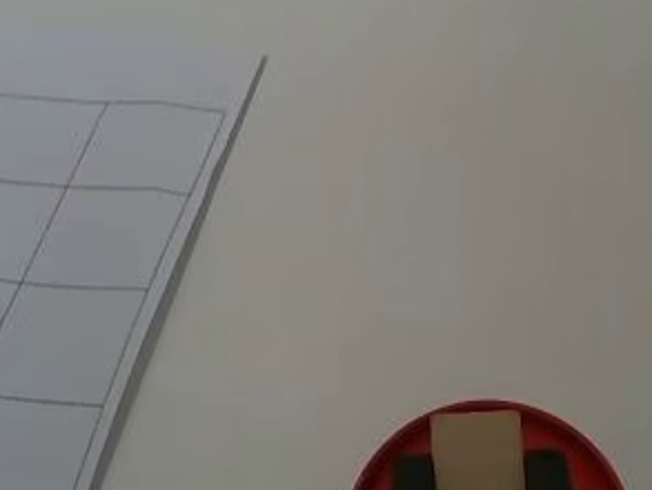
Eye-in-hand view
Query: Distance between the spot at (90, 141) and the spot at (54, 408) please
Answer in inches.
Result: Around 3 inches.
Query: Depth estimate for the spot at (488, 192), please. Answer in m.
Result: I'd say 0.25 metres.
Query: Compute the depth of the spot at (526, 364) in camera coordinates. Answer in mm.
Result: Somewhere near 224 millimetres.
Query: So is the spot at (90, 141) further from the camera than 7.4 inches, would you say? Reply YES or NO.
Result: YES
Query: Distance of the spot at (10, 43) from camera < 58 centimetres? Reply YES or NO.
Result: YES
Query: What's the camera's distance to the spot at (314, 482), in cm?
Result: 22 centimetres from the camera.
